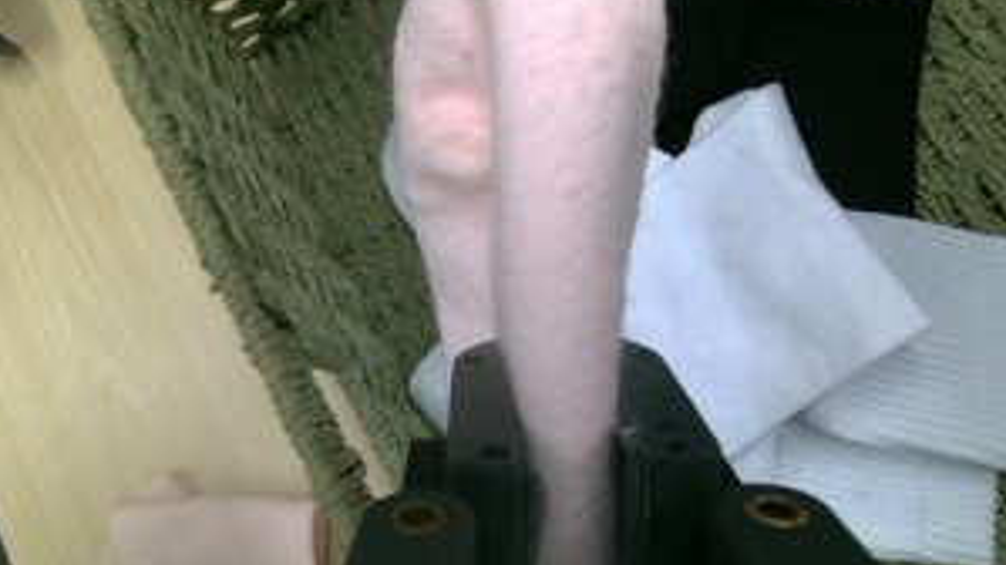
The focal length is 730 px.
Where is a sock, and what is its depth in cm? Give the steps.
Pixel: (957, 398)
Edges: (929, 452), (972, 234)
Span in pixels = √((972 − 929)² + (452 − 234)²) = 222 px
Real span ≈ 6.7 cm
Depth = focal length × real span / span in pixels = 730 × 6.7 / 222 = 22.0 cm
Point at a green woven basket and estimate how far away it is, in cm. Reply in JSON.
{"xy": [247, 35], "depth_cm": 26.6}
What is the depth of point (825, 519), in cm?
6.9
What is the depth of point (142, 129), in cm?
15.8
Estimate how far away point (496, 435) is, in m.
0.082
